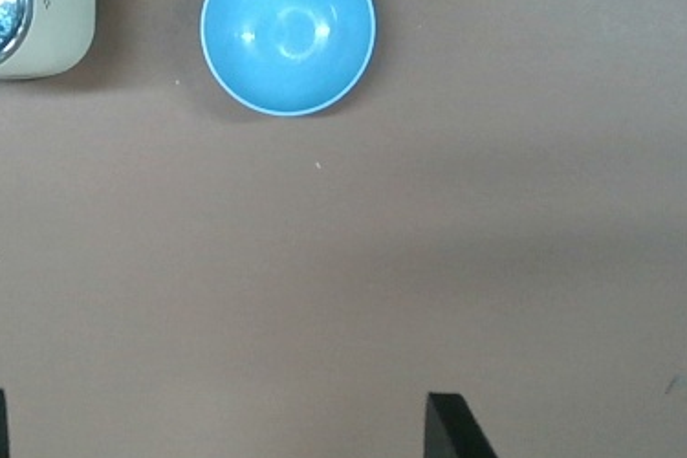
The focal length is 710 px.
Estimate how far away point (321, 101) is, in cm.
56.0
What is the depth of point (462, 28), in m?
0.60
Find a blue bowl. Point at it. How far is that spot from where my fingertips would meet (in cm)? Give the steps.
Where the fingertips would meet: at (215, 435), depth ~ 16.4 cm
Blue bowl: at (286, 30), depth ~ 58.9 cm
Forward = object depth - fingertip depth = 58.9 - 16.4 = 42.5 cm
Right of the fingertips ~ 3.2 cm
Down from the fingertips ~ -17.6 cm
Straight-line distance = sqrt(forward**2 + right**2 + down**2) = sqrt(42.5**2 + 3.2**2 + (-17.6)**2) = 46.1 cm
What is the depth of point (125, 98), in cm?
61.4
